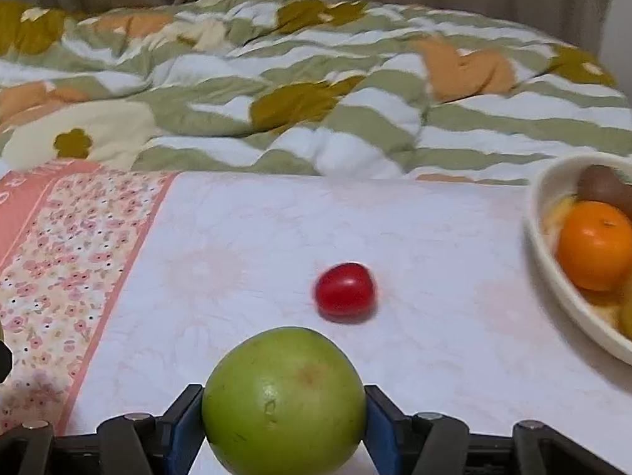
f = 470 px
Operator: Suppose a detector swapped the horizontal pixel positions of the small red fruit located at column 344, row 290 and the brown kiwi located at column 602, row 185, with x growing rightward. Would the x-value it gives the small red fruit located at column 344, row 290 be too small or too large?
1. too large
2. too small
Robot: 1
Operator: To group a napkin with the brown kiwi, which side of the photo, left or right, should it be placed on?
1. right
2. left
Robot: 1
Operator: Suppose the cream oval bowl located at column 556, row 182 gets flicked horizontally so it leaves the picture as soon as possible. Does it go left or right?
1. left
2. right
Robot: 2
